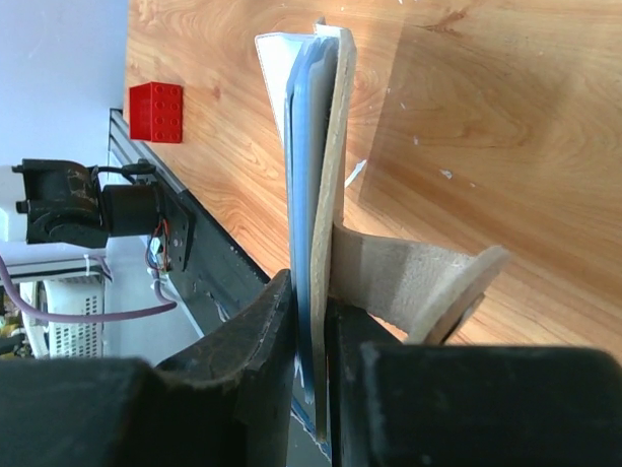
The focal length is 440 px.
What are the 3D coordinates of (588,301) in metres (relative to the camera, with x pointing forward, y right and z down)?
(0.160, 0.105, 0.026)

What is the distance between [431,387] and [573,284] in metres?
0.161

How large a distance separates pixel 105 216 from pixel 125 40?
0.369m

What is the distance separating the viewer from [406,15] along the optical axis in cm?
22.1

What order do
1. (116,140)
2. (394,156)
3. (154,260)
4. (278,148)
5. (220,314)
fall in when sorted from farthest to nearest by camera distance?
(116,140), (154,260), (220,314), (278,148), (394,156)

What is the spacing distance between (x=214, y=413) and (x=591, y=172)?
0.533 ft

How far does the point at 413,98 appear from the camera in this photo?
0.222m

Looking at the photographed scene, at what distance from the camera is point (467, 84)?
0.641ft

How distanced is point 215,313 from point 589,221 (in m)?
0.355

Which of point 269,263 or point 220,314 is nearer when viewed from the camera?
point 269,263

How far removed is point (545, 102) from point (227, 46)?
0.985 feet

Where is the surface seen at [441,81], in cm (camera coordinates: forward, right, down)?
(20.6, 6.3, -7.3)

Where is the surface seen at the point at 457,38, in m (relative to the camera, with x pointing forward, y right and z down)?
(0.197, 0.068, -0.091)

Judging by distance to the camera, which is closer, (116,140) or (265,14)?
(265,14)

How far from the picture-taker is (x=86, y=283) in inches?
34.12

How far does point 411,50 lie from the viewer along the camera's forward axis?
0.220 meters

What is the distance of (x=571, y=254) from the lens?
16.4 cm

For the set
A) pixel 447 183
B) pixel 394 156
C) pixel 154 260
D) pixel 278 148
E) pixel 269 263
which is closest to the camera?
pixel 447 183

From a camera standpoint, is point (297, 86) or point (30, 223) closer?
point (297, 86)

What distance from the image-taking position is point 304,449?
32.2 cm

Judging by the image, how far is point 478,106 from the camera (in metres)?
0.191

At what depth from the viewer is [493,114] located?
186mm
